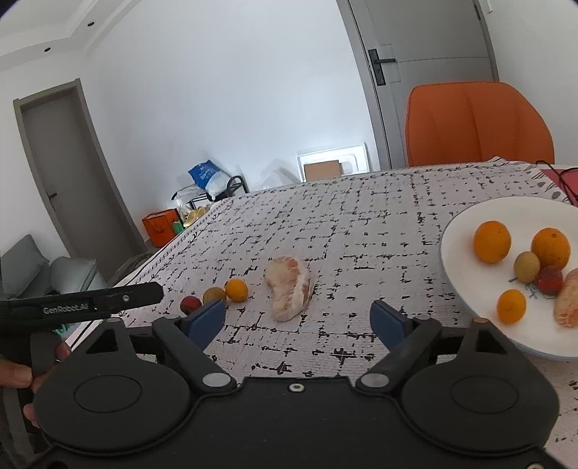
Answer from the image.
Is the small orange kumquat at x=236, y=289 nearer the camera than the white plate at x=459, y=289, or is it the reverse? the white plate
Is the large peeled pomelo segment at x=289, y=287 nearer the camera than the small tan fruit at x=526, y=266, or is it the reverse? the small tan fruit
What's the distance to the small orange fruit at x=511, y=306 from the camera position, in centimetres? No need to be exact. 14 cm
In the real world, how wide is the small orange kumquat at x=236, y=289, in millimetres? 26 mm
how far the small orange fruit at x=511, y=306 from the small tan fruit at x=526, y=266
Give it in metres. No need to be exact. 0.05 m
